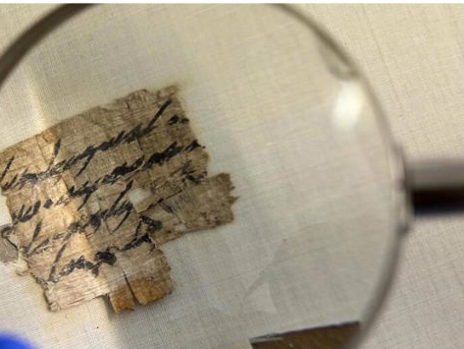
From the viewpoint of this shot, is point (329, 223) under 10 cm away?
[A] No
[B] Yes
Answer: [A]
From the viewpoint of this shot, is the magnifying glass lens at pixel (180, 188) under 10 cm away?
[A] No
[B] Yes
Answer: [A]
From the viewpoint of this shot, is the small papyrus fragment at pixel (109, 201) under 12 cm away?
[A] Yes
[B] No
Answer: [B]
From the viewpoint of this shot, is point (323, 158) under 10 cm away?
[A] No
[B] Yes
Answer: [A]
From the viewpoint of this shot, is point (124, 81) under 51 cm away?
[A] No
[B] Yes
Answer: [B]
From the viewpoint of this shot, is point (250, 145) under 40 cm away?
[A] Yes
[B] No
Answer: [A]
